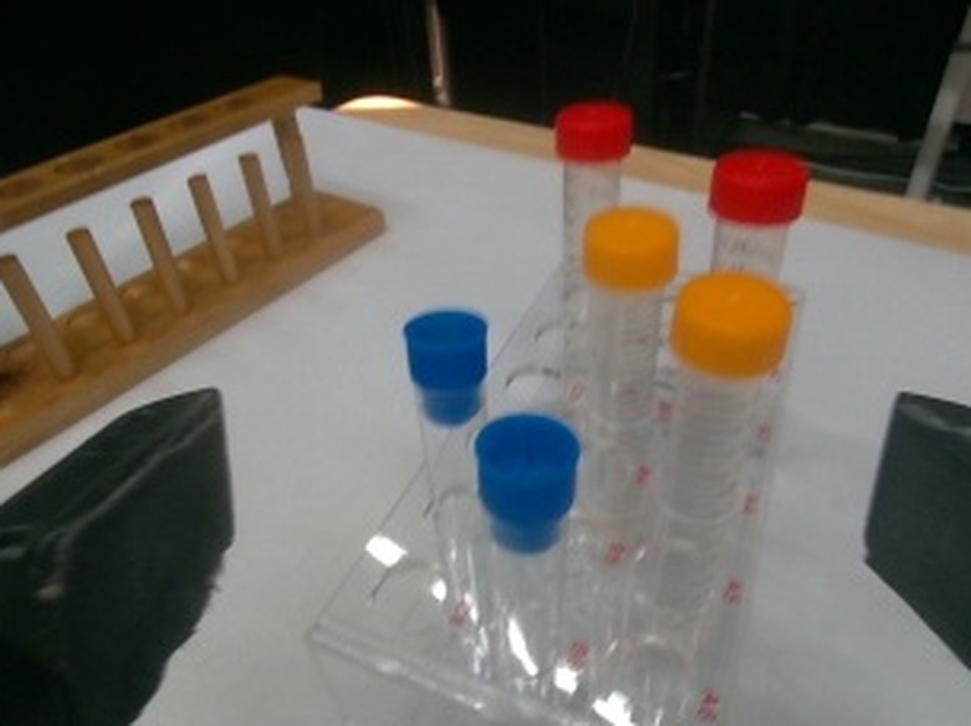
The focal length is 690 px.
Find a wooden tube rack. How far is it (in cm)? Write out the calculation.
Pixel: (14, 393)
Edges: (57, 159), (159, 368)
Apparent span = sqrt((159 - 57)^2 + (368 - 159)^2) = 233 px
True span: about 10.7 cm
Depth = focal length * true span / apparent span = 690 * 10.7 / 233 = 31.7 cm
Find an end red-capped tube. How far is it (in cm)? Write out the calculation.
Pixel: (593, 125)
Edges: (555, 130), (631, 130)
Apparent span = 631 - 555 = 76 px
True span: about 2.1 cm
Depth = focal length * true span / apparent span = 690 * 2.1 / 76 = 19.1 cm
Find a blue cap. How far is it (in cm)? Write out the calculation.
Pixel: (526, 441)
Edges: (526, 415), (526, 549)
Apparent span = 549 - 415 = 134 px
True span: about 2.1 cm
Depth = focal length * true span / apparent span = 690 * 2.1 / 134 = 10.8 cm
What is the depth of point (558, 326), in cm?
21.5
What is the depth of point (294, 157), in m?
0.364
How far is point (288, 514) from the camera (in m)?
0.255
